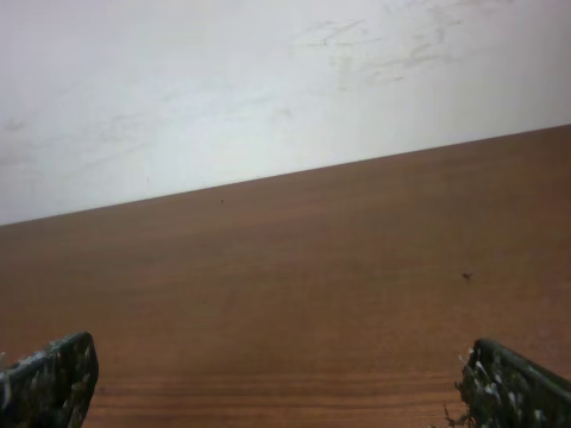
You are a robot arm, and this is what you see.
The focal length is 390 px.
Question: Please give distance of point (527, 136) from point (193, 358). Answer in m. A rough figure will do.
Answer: Just about 0.54 metres.

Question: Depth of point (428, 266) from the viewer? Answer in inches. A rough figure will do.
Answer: It's about 14 inches away.

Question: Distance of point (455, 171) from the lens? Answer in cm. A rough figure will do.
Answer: Depth: 51 centimetres.

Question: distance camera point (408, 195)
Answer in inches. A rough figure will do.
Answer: I'd estimate 19 inches.

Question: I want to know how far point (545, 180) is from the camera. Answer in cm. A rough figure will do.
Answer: The depth is 45 centimetres.

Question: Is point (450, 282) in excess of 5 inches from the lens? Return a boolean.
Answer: True

